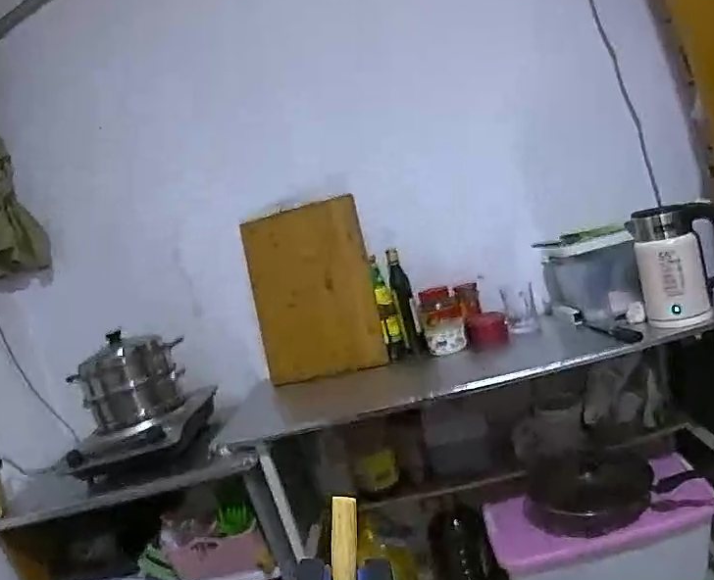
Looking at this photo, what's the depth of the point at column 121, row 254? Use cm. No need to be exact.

Somewhere near 162 cm.

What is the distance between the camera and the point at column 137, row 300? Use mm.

Looks like 1630 mm.

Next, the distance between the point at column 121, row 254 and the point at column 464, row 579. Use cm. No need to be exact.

Estimated: 133 cm.

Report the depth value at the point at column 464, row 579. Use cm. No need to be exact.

It's 150 cm away.

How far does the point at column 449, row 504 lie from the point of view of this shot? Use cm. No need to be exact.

It's 151 cm away.

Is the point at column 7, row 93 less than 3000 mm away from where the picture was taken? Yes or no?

yes

